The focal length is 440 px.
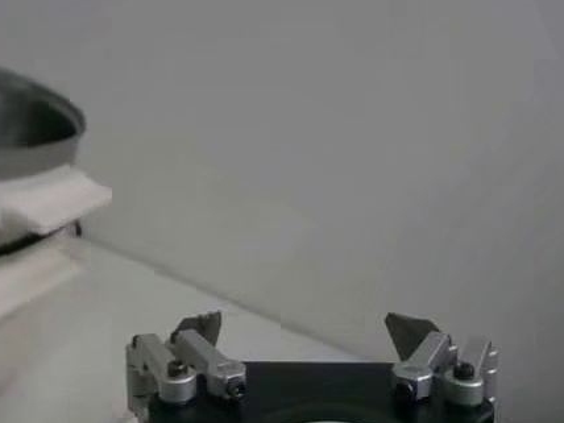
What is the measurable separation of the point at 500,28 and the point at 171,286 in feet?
1.566

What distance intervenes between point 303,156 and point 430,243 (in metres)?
0.186

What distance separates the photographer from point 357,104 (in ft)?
1.648

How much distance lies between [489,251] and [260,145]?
0.992 feet

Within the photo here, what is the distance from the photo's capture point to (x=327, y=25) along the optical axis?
1.598ft

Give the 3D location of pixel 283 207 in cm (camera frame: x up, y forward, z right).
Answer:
(0.5, 55.2, 0.3)

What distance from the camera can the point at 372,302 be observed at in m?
0.558

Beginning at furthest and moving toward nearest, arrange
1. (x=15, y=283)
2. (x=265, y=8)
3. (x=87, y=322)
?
(x=265, y=8) → (x=87, y=322) → (x=15, y=283)

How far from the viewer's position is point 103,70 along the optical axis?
1.807 feet

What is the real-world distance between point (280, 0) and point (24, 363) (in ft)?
1.453

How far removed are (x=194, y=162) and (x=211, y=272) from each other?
0.491ft

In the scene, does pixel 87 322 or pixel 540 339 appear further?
pixel 540 339

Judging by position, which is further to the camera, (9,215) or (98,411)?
(98,411)

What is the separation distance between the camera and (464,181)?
49.9cm

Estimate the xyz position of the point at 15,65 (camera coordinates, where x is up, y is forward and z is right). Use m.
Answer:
(0.190, 0.571, -0.347)

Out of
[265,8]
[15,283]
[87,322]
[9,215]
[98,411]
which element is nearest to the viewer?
[9,215]

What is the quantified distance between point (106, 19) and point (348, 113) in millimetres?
314

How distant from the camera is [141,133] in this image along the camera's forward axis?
564mm

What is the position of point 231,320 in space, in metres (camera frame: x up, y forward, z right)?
(-0.135, 0.536, -0.062)

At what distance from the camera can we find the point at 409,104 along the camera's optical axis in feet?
1.609

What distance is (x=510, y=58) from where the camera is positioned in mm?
457

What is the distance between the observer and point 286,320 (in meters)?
0.579

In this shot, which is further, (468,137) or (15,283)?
(468,137)
